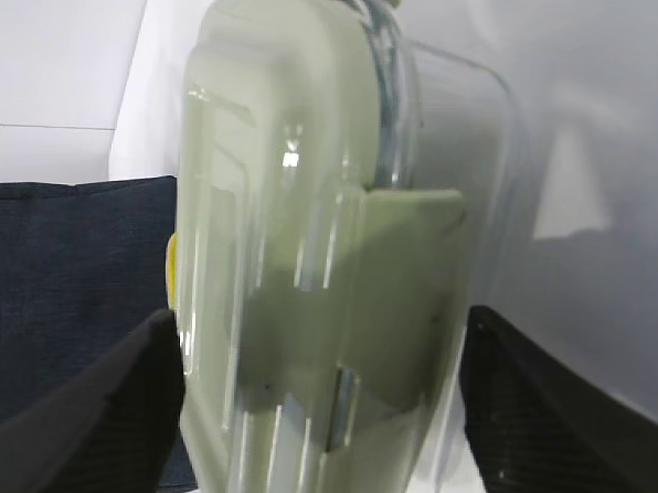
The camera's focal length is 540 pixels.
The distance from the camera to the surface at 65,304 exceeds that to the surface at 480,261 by 21.5 cm.
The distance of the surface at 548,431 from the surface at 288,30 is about 7.7 cm.
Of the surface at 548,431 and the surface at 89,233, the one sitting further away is the surface at 89,233.
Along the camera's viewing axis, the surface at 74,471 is 7.1 cm out.
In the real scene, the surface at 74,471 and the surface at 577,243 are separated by 9.8 cm, point to point.
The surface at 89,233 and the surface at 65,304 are 5.9 cm apart.
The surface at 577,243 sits 11.2 cm from the camera.
